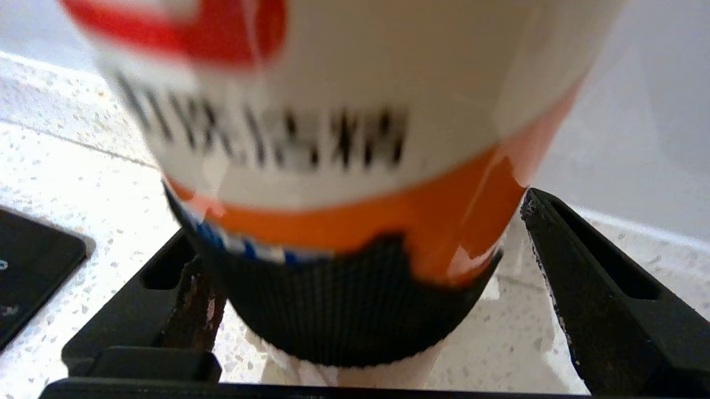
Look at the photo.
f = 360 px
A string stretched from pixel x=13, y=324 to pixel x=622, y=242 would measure 10 inches.
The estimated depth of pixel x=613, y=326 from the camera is 3 inches.
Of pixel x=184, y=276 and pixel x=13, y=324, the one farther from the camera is pixel x=13, y=324.
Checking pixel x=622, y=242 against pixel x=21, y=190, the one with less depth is pixel x=622, y=242.
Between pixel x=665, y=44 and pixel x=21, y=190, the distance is 12 inches.
